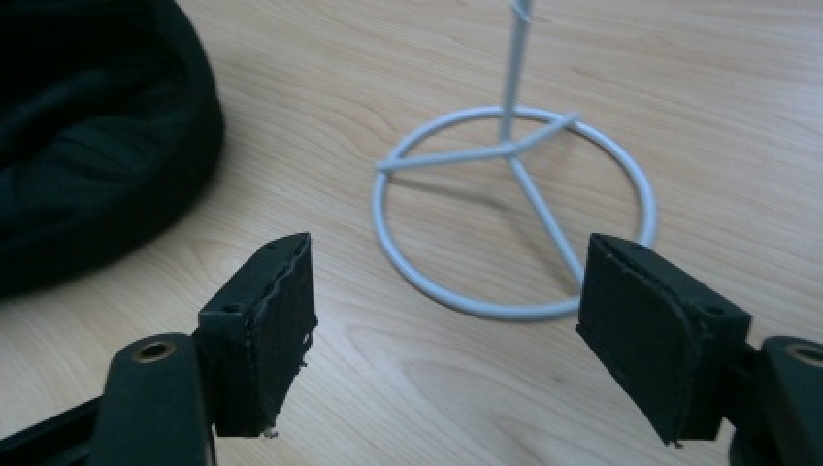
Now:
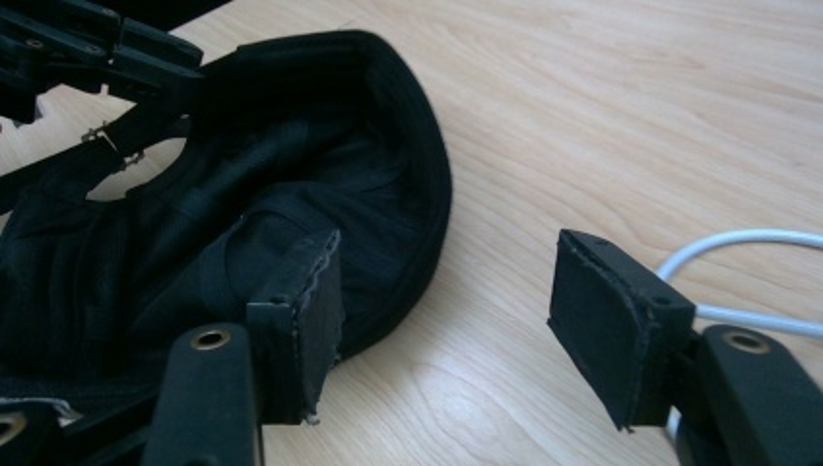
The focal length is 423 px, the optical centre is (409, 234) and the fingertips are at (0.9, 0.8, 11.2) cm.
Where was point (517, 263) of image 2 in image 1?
[293, 160]
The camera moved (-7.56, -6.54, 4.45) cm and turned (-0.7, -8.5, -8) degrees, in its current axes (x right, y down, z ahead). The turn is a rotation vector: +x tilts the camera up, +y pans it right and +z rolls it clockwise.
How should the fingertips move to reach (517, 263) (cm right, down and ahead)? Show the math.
Same point in image 1: (293, 160)
Lens distortion: small
With the camera's turn undone = (293, 160) rotated by (0.7, 8.5, 8) degrees = (369, 146)
Disparity in x = 369 − 517 = -148 px
Pixels from centre = 369 − 409 = -40 px
Depth = (focal length × move right − pixels from centre × move ahead) ÷ disparity = (423 × (-7.56) − (-40) × 4.45) ÷ (-148) = (-3197.88 − (-178)) ÷ (-148) = -3019.88 ÷ (-148) = 20.4 cm
Right of the camera = (x − centre x) × depth ÷ focal length = (517 − 409) × 20.4 ÷ 423 = 5.2 cm
Down from the camera = (y − centre y) × depth ÷ focal length = (263 − 234) × 20.4 ÷ 423 = 1.4 cm
From the fingertips = (right, down, depth) − fingertips = (5.2, 1.4, 20.4) − (0.9, 0.8, 11.2) = (4.3, 0.6, 9.2) cm
If I closed now, would that point be between the fingertips? no
